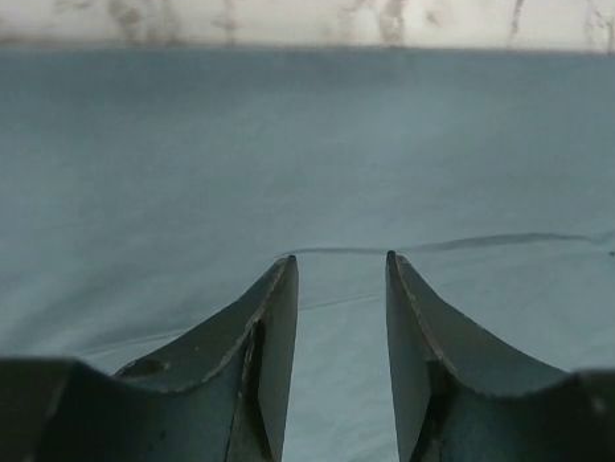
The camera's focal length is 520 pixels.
Input: Is point (570, 82) or is point (476, 302) the farther one from the camera?
Output: Point (476, 302)
Input: From where this photo was taken, how far away is point (603, 4)?
Output: 10.6in
Input: What distance is there between point (177, 193) and point (356, 407)?
Output: 7.0in
